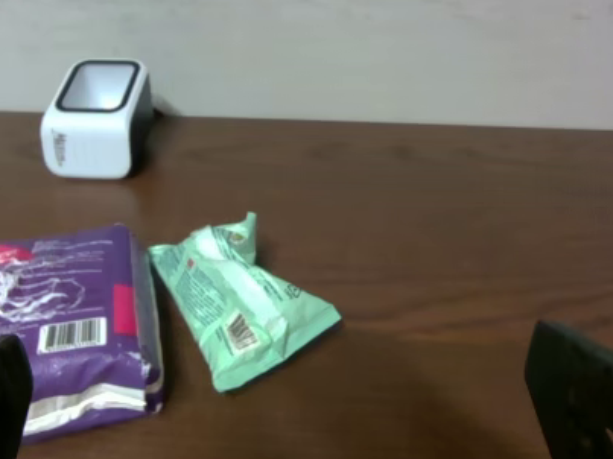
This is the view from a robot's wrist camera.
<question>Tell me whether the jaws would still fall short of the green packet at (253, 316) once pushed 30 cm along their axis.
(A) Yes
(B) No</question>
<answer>(B) No</answer>
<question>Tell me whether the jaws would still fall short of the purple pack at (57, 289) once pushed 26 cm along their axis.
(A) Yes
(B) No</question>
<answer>(B) No</answer>
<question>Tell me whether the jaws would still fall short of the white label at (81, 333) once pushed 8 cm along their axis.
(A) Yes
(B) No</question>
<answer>(A) Yes</answer>
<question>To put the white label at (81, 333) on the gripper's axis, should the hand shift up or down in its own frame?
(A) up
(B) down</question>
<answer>(B) down</answer>
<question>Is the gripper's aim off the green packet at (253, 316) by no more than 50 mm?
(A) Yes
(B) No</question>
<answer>(B) No</answer>
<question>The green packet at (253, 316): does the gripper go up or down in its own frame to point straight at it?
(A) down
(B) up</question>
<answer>(A) down</answer>
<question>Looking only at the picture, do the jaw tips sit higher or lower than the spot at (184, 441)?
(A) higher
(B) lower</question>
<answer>(A) higher</answer>
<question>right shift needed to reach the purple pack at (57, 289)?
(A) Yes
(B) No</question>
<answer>(B) No</answer>
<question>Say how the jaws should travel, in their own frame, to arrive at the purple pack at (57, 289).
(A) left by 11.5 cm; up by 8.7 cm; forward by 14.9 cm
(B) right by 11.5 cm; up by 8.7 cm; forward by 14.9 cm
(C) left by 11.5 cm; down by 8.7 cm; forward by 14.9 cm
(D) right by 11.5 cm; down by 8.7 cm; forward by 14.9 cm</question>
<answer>(C) left by 11.5 cm; down by 8.7 cm; forward by 14.9 cm</answer>
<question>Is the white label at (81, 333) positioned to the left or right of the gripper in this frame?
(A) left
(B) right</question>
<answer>(A) left</answer>
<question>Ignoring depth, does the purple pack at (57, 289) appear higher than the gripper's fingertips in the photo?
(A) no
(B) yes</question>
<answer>(B) yes</answer>
